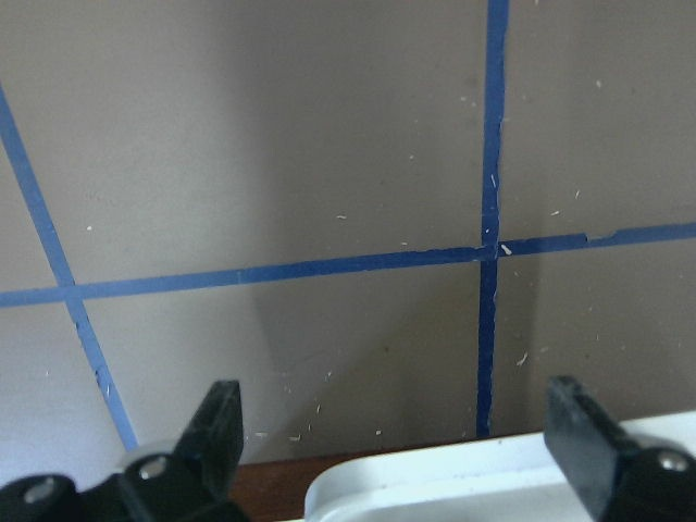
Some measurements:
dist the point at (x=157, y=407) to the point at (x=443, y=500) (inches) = 7.9
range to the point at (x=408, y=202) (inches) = 10.7
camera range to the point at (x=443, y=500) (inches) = 8.3
